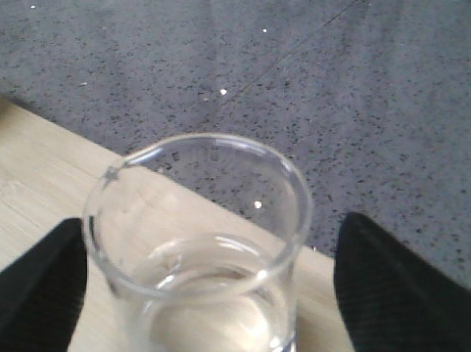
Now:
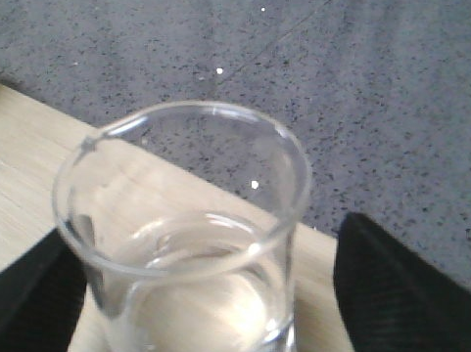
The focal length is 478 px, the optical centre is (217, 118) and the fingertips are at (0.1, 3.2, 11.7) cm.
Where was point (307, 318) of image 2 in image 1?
[307, 335]
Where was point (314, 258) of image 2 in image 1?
[314, 277]
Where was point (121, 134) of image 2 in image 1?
[140, 163]
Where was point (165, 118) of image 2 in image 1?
[180, 149]
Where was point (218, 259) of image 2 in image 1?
[227, 282]
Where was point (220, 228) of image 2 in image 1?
[229, 250]
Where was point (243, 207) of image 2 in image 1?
[248, 229]
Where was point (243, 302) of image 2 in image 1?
[248, 321]
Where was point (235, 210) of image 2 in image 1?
[241, 232]
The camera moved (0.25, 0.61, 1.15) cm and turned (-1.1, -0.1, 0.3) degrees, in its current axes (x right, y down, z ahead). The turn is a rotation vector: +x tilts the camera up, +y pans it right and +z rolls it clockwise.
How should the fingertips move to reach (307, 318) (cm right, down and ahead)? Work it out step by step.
In image 1: (307, 335)
Lens distortion: small
With the camera's turn undone = (307, 335) rotated by (1.1, 0.1, -0.3) degrees = (308, 324)
Parallax in y = 324 − 318 = 6 px, too small to triangulate
Depth ≈ 12.9 cm
Right of the camera = (x − centre x) × depth ÷ focal length = (307 − 217) × 12.9 ÷ 478 = 2.4 cm
Down from the camera = (y − centre y) × depth ÷ focal length = (318 − 118) × 12.9 ÷ 478 = 5.4 cm
From the fingertips = (right, down, depth) − fingertips = (2.4, 5.4, 12.9) − (0.1, 3.2, 11.7) = (2.3, 2.2, 1.2) cm
Is that point where the fingertips would close? no
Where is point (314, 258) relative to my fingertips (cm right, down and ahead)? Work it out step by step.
In image 1: (314, 277)
Lens distortion: small
With the camera's turn undone = (314, 277) rotated by (1.1, 0.1, -0.3) degrees = (315, 266)
Parallax in y = 266 − 258 = 8 px, too small to triangulate
Depth ≈ 14.5 cm
Right of the camera = (x − centre x) × depth ÷ focal length = (314 − 217) × 14.5 ÷ 478 = 2.9 cm
Down from the camera = (y − centre y) × depth ÷ focal length = (258 − 118) × 14.5 ÷ 478 = 4.2 cm
From the fingertips = (right, down, depth) − fingertips = (2.9, 4.2, 14.5) − (0.1, 3.2, 11.7) = (2.8, 1.0, 2.8) cm
Is that point where the fingertips would close? no
